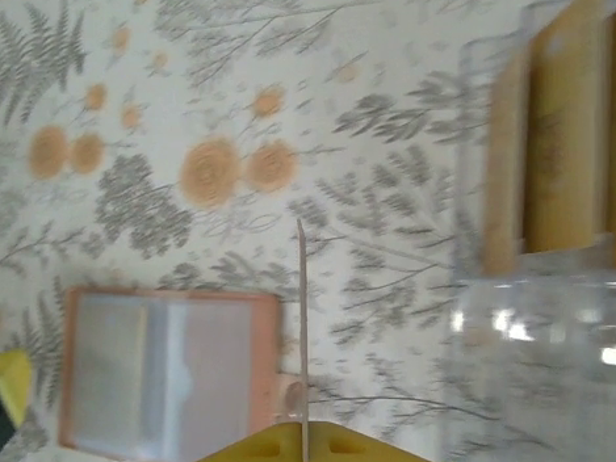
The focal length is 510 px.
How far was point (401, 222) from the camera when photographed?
252mm

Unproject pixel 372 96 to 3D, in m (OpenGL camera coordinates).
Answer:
(0.033, 0.069, -0.267)

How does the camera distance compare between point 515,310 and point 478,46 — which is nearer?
point 515,310

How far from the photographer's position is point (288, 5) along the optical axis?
0.972ft

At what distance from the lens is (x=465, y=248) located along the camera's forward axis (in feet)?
0.78

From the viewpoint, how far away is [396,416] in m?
0.24

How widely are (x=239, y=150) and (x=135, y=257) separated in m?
0.10

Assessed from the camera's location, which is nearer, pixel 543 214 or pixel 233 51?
pixel 543 214

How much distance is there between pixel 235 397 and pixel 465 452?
0.12m

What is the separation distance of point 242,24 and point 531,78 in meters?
0.18

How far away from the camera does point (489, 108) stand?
241 mm

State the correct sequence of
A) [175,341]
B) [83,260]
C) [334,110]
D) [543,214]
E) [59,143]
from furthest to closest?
1. [59,143]
2. [83,260]
3. [175,341]
4. [334,110]
5. [543,214]

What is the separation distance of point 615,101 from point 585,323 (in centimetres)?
9.3

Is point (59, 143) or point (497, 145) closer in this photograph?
point (497, 145)

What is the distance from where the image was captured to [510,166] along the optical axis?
200 mm

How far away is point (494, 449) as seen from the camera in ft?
0.72

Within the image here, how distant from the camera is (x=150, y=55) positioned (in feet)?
1.10

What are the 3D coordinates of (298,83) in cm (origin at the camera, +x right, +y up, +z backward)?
(-0.5, 8.1, -28.7)

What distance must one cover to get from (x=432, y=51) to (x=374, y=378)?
0.534 ft

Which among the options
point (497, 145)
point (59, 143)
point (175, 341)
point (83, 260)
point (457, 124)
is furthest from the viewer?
point (59, 143)

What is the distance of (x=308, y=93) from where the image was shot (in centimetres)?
28.4

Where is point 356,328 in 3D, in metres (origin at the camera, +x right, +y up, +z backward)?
(0.024, -0.049, -0.254)

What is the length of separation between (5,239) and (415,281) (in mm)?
308
